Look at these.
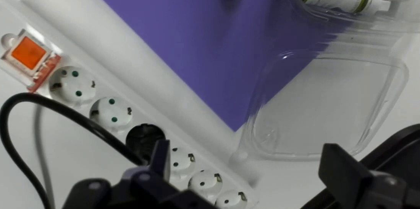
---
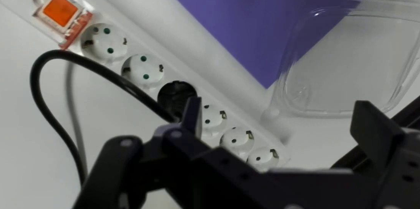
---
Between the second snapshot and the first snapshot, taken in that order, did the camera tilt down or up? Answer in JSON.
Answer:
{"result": "up"}
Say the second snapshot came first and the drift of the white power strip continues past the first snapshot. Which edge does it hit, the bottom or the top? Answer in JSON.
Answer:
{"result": "the bottom"}
